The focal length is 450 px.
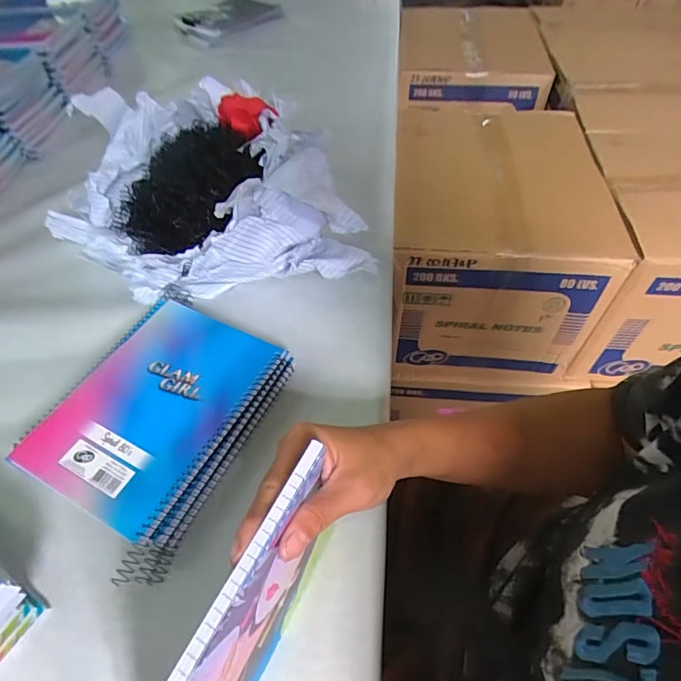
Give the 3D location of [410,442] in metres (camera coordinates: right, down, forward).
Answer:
(0.048, 0.070, 0.309)

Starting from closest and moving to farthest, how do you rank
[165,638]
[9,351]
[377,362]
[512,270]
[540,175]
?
1. [165,638]
2. [377,362]
3. [9,351]
4. [512,270]
5. [540,175]

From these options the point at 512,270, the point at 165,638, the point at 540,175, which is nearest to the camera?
the point at 165,638

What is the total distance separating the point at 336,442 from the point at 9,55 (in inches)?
33.10

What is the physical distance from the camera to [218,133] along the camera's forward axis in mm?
557

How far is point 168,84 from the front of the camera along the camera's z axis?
1036 millimetres

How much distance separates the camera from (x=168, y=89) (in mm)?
1049

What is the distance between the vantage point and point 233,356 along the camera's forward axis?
427 millimetres

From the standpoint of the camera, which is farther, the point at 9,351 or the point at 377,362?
the point at 9,351

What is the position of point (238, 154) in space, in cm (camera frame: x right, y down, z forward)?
(-11.6, -21.3, 51.4)

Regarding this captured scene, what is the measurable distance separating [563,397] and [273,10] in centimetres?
118.9

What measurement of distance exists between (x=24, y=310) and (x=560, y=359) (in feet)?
2.595

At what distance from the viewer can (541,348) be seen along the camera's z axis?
2.484 ft

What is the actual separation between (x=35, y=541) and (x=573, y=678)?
387mm

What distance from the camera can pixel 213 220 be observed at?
49.0cm

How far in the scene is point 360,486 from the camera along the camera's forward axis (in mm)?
266

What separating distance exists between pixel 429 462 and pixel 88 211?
485mm

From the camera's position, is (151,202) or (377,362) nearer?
(377,362)

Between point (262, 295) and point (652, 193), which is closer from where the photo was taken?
point (262, 295)

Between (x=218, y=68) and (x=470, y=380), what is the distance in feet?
3.146

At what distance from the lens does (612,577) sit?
0.785 ft

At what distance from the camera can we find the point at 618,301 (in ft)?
2.151

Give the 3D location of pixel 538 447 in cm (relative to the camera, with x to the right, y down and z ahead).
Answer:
(14.5, 7.9, 33.0)
